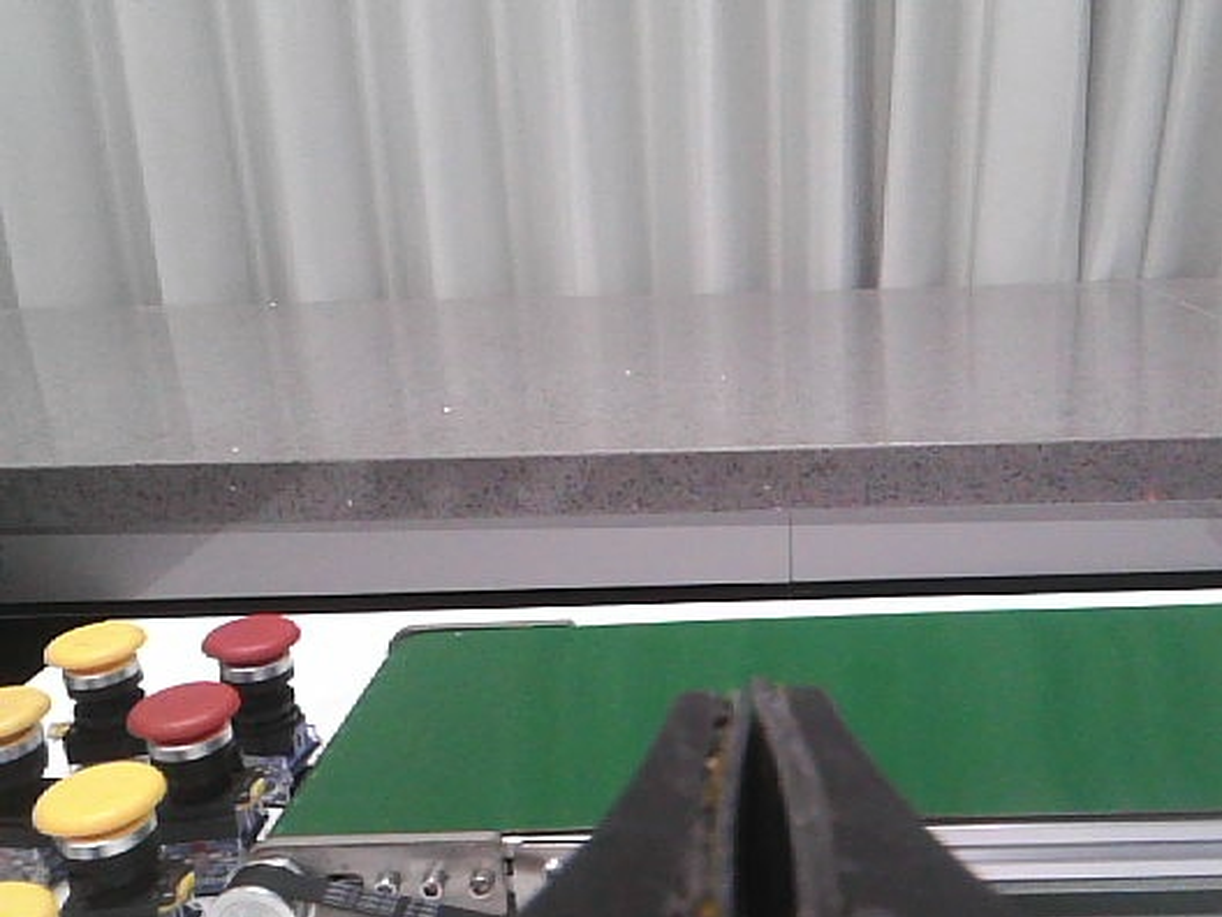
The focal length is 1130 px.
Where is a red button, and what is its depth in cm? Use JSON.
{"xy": [248, 642], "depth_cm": 47.4}
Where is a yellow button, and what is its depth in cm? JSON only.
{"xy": [100, 647], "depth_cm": 47.7}
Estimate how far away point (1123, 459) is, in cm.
64.2
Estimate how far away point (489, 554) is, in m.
0.683
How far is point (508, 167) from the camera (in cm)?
105.1
